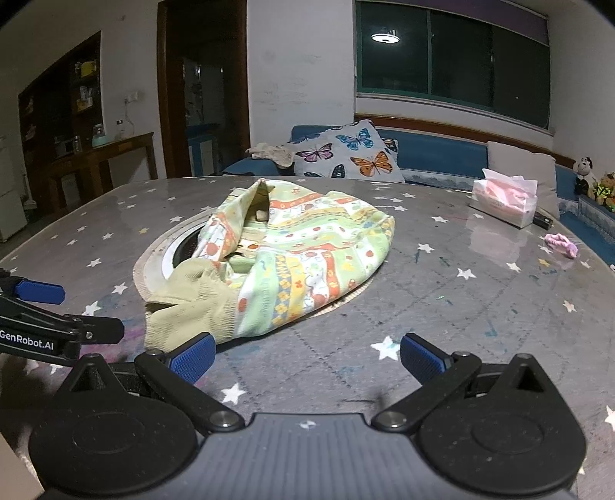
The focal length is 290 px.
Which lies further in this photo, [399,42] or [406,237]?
[399,42]

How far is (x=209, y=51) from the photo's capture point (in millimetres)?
3009

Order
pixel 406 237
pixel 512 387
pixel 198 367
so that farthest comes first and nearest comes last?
1. pixel 406 237
2. pixel 198 367
3. pixel 512 387

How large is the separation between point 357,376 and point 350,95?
2.019 meters

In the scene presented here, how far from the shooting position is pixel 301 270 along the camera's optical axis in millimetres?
246

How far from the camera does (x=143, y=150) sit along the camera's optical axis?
2.169 meters

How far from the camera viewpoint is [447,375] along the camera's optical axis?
73 mm

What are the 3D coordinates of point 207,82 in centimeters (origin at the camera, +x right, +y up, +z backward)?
(-141.2, 261.6, -328.7)

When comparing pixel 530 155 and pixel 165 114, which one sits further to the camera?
pixel 165 114

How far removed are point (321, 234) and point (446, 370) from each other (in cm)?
25.4

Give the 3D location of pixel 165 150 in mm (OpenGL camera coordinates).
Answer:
(-1258, 1027, -2169)

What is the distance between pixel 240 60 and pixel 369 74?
1.156 meters

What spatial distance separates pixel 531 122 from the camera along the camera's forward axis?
189.9cm

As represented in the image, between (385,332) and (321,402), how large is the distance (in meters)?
0.082

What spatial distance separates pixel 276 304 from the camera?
0.706 ft

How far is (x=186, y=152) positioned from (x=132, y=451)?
2842mm

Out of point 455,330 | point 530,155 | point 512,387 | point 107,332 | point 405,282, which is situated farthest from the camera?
point 530,155

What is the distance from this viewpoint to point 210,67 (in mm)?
3171

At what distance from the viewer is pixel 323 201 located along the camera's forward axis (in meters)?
0.385

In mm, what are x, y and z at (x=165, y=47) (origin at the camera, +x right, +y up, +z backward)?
(-1202, 1859, -1671)

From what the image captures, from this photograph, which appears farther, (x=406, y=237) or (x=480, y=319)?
(x=406, y=237)

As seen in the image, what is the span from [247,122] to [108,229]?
6.000 feet

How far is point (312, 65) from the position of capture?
64.98 inches
